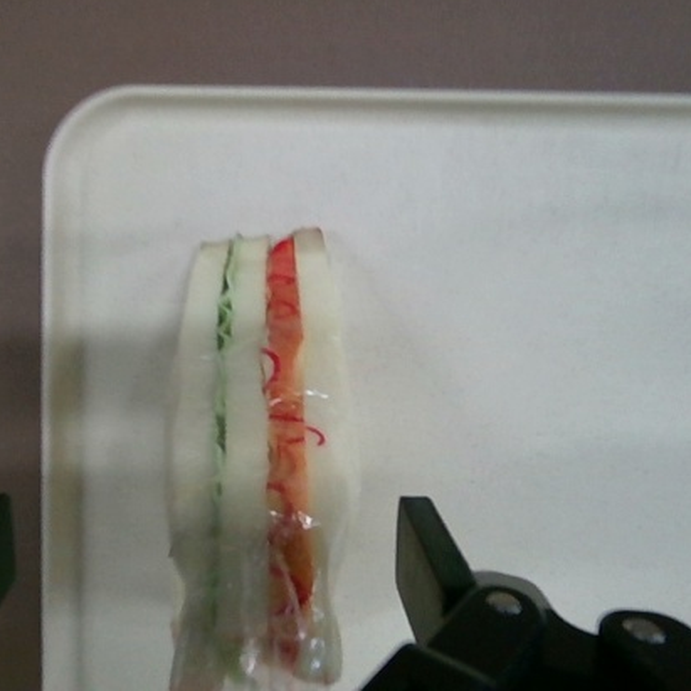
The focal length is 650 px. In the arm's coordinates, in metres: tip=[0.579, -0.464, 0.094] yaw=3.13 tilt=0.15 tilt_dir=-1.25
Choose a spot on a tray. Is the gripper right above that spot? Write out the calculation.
Tray: at (565, 266)
Going straight down, the gripper lands at: (214, 492)
Offset right in the image ≈ 0.122 m
Offset up in the image ≈ 0.059 m
Image right, in the arm's axes = (cos(yaw), sin(yaw)) = (cos(3.13), sin(3.13)) = (-1.000, 0.012)
Image up, in the arm's axes = (-sin(yaw), cos(yaw)) = (-0.012, -1.000)
Move = offset right × image right + offset up × image up = 0.122 × (-1.000, 0.012) + 0.059 × (-0.012, -1.000) = (-0.123, -0.058) m
Goal = tip + move = (0.579, -0.464) + (-0.123, -0.058) = (0.456, -0.522) m
Length of the move = √((-0.123)² + (-0.058)²) = 0.136 m
Lined up (within 0.02 m)? 0.136 ≥ 0.02, so no
